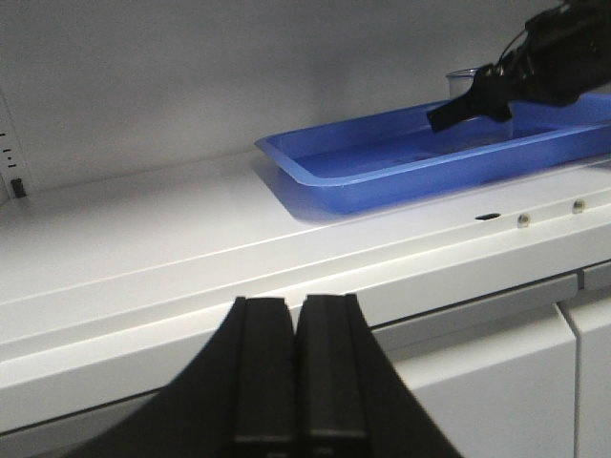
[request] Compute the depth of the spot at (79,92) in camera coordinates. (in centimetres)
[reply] The distance from the camera to the spot at (79,92) is 59.9 centimetres.
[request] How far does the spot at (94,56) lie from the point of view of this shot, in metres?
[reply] The z-distance from the camera to the spot at (94,56) is 0.592 metres.
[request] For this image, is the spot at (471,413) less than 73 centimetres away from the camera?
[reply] yes
